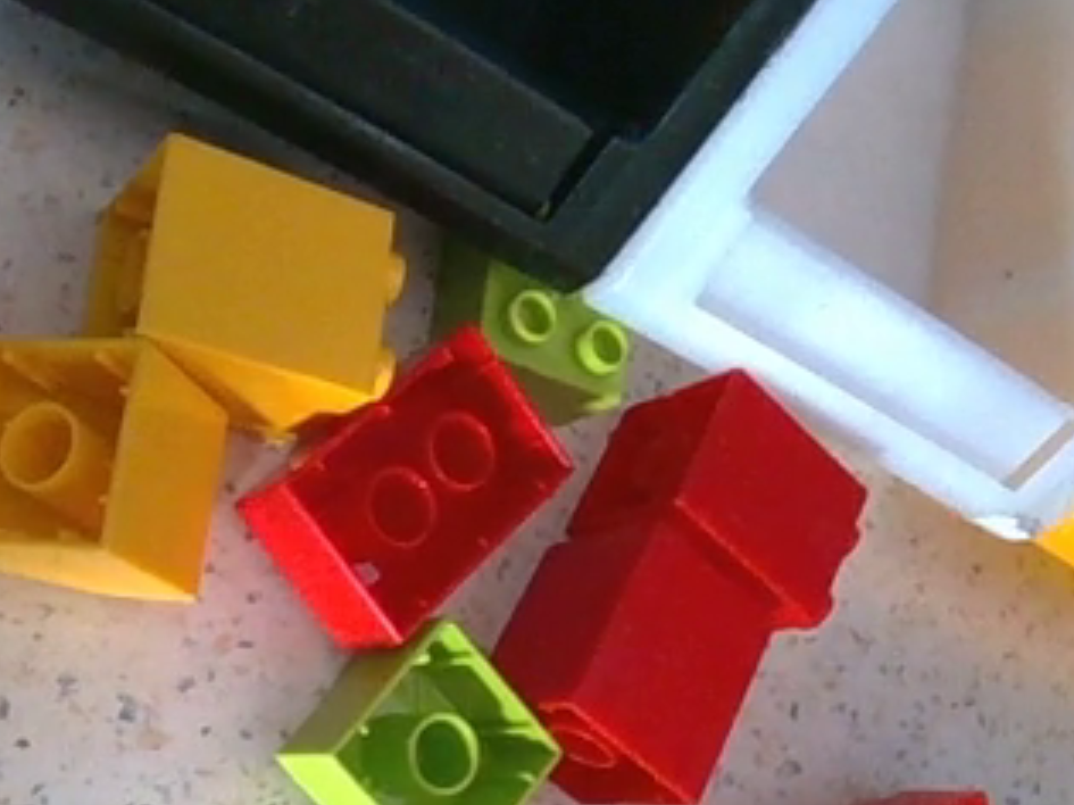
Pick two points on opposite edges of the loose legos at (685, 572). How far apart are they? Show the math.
True span ≈ 7.4 cm
Endpoints: (564, 750), (789, 421)
Span in the image = sqrt((789 - 564)^2 + (750 - 421)^2) = 399 px
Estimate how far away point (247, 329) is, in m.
0.194
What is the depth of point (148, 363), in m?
0.187
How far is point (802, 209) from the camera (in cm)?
29.9
